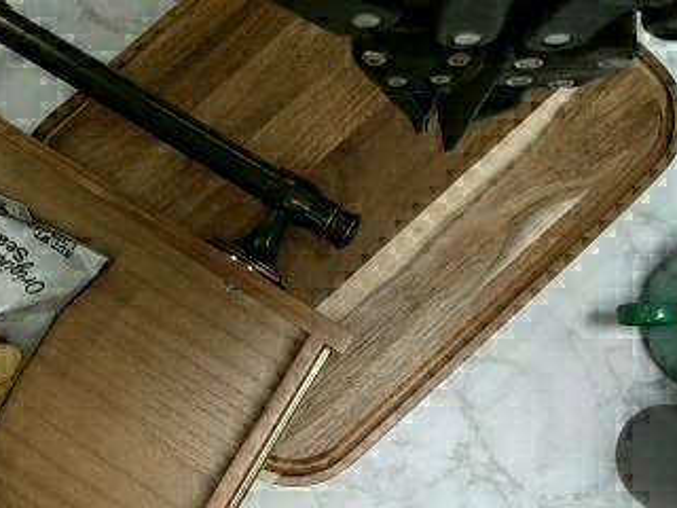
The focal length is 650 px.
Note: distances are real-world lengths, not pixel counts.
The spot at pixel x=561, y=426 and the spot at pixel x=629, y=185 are 169 mm apart.
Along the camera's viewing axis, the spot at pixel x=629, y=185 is 453 mm out.
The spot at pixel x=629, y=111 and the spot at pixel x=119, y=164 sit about 354 mm from each other.
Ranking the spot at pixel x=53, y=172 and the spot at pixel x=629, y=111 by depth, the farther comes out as the spot at pixel x=629, y=111.
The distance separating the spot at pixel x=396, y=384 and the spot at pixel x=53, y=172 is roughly 246 mm.
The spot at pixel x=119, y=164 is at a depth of 447 mm.
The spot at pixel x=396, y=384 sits 430 mm from the camera.
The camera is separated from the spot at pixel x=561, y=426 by 437 mm.
